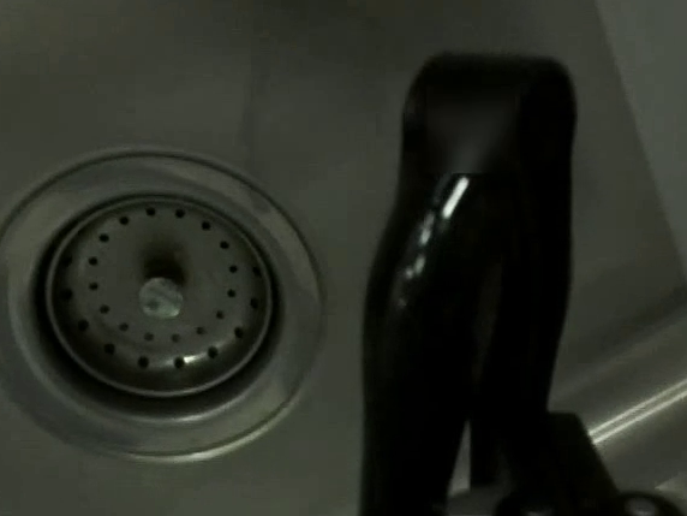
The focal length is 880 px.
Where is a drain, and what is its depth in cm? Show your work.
Location: (160, 304)
Opposite edges: (70, 356), (247, 238)
Apparent span = √((247 − 70)² + (356 − 238)²) = 213 px
Physical span ≈ 7.8 cm
Distance from the camera = focal length × physical span / apparent span = 880 × 7.8 / 213 = 32.2 cm
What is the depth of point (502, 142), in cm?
13.3
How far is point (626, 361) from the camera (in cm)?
34.0
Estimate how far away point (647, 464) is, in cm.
33.3
